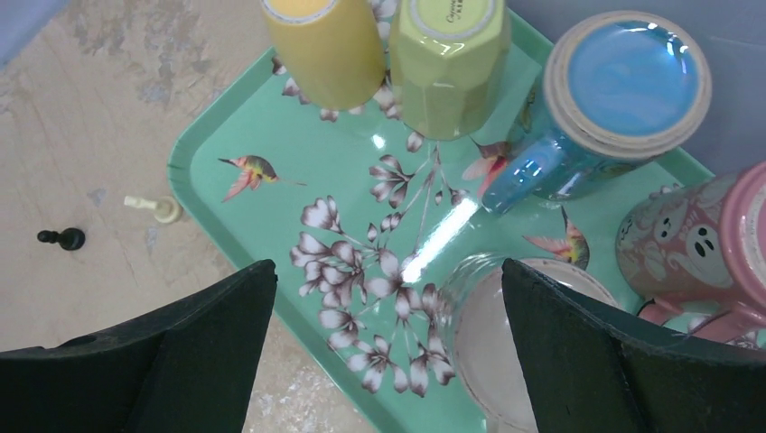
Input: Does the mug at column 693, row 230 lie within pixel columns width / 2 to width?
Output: yes
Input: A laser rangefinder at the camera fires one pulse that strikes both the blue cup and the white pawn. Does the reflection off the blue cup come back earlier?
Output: yes
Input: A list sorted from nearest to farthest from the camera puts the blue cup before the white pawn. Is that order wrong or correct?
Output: correct
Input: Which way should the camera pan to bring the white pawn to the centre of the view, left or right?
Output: left
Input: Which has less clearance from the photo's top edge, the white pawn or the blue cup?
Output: the blue cup
